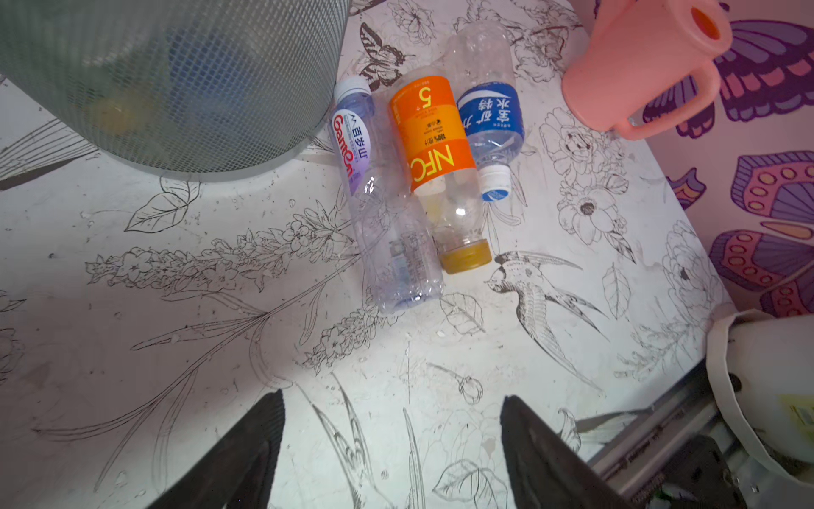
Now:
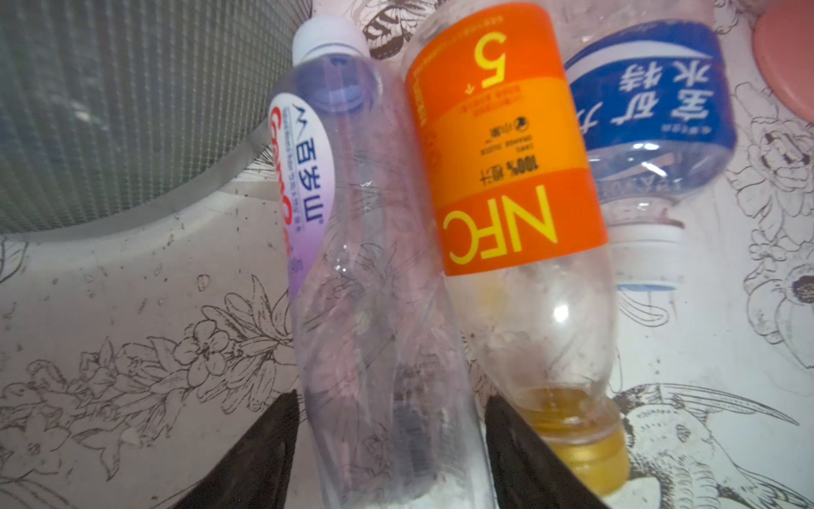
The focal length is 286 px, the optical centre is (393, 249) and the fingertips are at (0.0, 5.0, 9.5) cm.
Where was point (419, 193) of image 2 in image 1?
[400, 153]
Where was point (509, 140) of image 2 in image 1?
[434, 128]
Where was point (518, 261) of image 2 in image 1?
[441, 173]
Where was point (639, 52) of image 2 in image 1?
[484, 94]
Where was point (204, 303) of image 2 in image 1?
[294, 213]
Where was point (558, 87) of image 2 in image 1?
[452, 108]
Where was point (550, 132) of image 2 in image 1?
[450, 125]
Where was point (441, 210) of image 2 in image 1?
[410, 158]
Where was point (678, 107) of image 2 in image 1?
[498, 116]
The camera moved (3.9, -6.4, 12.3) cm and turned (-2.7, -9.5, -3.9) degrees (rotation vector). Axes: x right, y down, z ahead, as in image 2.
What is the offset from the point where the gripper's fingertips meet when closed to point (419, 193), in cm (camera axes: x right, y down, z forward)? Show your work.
Match in image 1: (400, 153)
Lens distortion: small, but non-square pixels can throw off triangulation
Estimated depth ≈ 9.9 cm
Right of the camera = (x − centre x) × depth ÷ focal length = (419 − 393) × 9.9 ÷ 286 = 0.9 cm
Down from the camera = (y − centre y) × depth ÷ focal length = (193 − 249) × 9.9 ÷ 286 = -1.9 cm
Offset = (right, down, depth) − fingertips = (0.9, -1.9, 9.9) − (0.0, 5.0, 9.5) = (0.9, -6.9, 0.4) cm
Would the fingertips close on that exact spot? no
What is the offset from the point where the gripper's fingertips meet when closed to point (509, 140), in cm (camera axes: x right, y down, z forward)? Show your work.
Match in image 1: (434, 128)
Lens distortion: small, but non-square pixels can throw off triangulation
Estimated depth ≈ 8.6 cm
Right of the camera ≈ 3.5 cm
Down from the camera ≈ -3.1 cm
Offset = (right, down, depth) − fingertips = (3.5, -3.1, 8.6) − (0.0, 5.0, 9.5) = (3.5, -8.1, -0.9) cm
Would the fingertips close on that exact spot? no
